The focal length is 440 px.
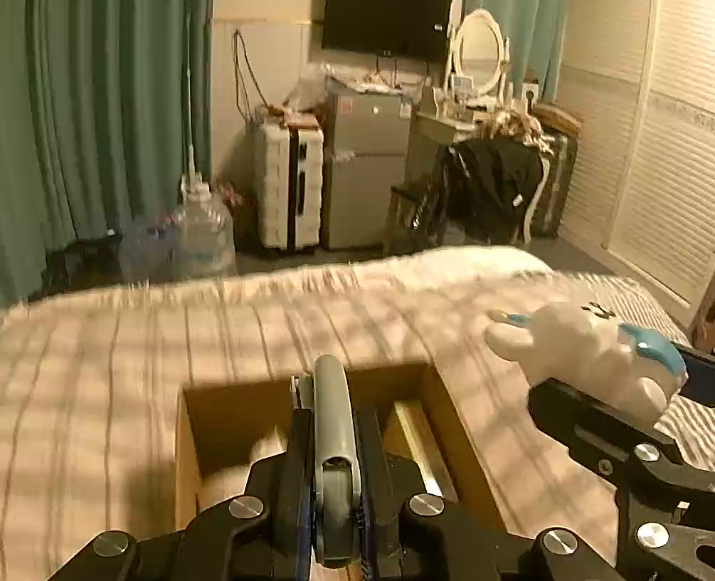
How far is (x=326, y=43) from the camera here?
2.009 meters

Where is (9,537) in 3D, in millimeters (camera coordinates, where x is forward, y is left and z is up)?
(219, 269, -190)

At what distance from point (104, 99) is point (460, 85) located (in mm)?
1919

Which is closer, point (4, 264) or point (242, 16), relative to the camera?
point (4, 264)

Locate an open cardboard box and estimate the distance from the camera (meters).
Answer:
[233,414], 0.355 meters

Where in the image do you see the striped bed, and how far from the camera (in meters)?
[64, 393], 0.373 meters

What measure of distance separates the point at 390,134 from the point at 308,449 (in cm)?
211.9

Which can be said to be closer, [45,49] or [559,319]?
[559,319]

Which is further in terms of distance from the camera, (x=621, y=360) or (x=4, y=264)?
(x=4, y=264)

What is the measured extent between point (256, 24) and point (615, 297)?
2.046 metres

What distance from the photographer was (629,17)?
189.9cm

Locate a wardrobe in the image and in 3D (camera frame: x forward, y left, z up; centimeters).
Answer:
(680,122), at (183.1, -182.4, 96.0)

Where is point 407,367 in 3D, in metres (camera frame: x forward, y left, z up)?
(0.381, -0.044, -0.067)

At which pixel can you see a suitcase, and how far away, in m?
[287,187], 1.946 m

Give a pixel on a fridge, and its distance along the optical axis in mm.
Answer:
(365, 166), 2070 mm

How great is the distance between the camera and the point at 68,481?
0.933ft

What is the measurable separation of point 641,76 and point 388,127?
5.338 ft

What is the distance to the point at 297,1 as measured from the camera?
6.179 feet

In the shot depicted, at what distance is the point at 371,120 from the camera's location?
1.975 meters

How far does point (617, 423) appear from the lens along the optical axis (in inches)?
4.07

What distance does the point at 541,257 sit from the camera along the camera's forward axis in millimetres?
2463

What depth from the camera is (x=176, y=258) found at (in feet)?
5.648
